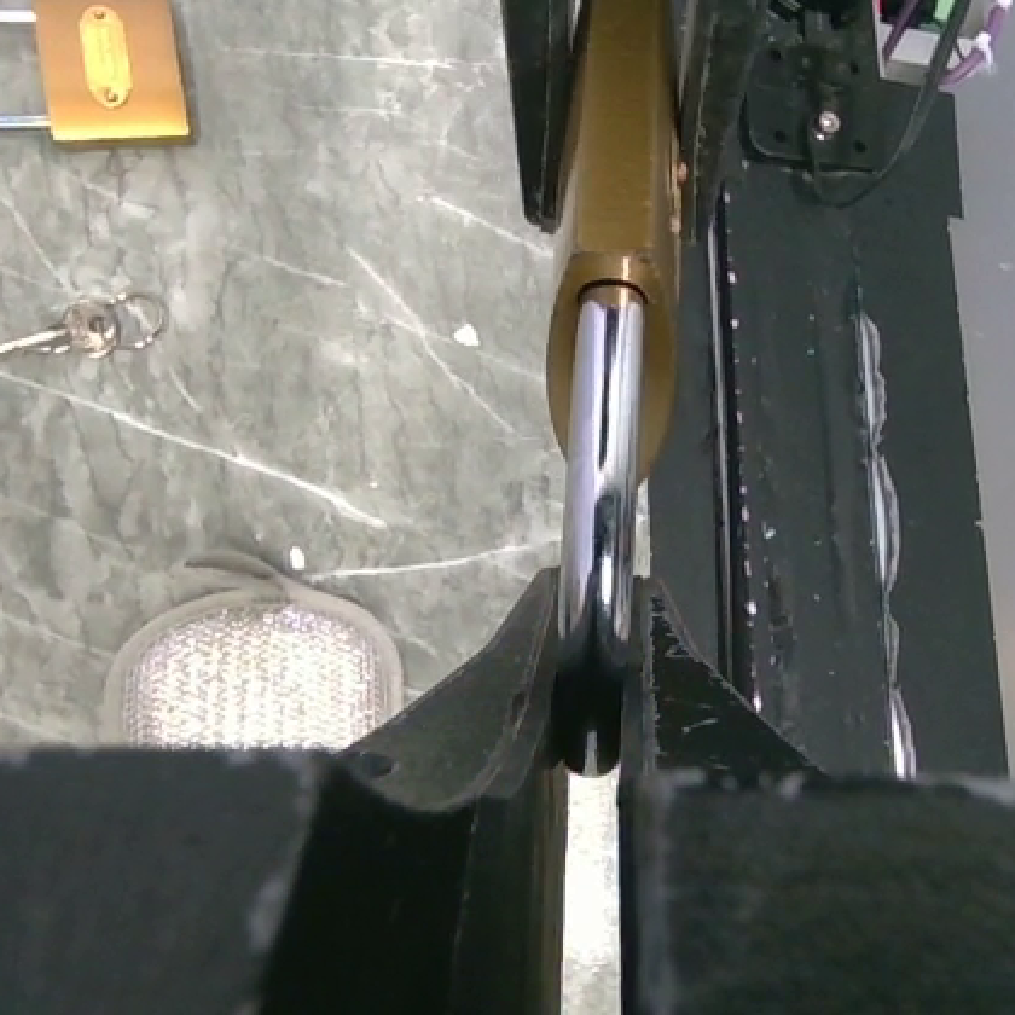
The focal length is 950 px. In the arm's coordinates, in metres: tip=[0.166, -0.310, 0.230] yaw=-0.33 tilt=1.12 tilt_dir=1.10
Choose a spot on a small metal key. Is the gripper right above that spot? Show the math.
Small metal key: at (88, 327)
Spot straight below the gripper: (471, 651)
Offset right in the picture ≈ -0.140 m
Offset up in the picture ≈ 0.109 m
Picture right, in the arm's axes = (cos(yaw), sin(yaw)) = (cos(-0.33), sin(-0.33)) = (0.946, -0.324)
Picture up, in the arm's axes = (-sin(yaw), cos(yaw)) = (0.324, 0.946)
Move = offset right × picture right + offset up × picture up = -0.140 × (0.946, -0.324) + 0.109 × (0.324, 0.946) = (-0.097, 0.148) m
Goal = tip + move = (0.166, -0.310) + (-0.097, 0.148) = (0.069, -0.162) m
Distance to move = √((-0.097)² + 0.148²) = 0.177 m
Lined up (within 0.02 m)? 0.177 ≥ 0.02, so no
